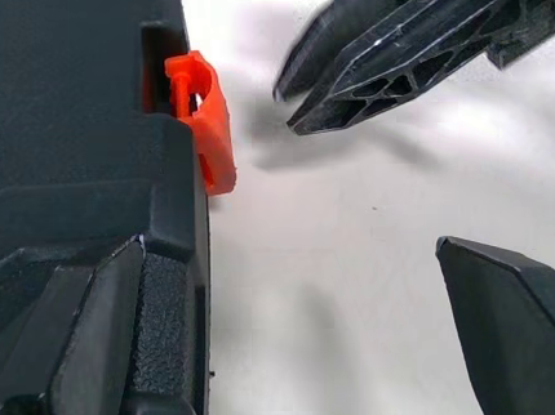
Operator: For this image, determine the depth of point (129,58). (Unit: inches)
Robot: 5.3in
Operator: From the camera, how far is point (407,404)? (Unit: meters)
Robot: 0.147m
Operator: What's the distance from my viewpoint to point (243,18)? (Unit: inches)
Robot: 9.5in
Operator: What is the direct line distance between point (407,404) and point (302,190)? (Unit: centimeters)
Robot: 8.0cm
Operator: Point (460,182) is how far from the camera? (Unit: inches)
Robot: 7.8in
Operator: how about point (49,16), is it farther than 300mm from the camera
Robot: Nope
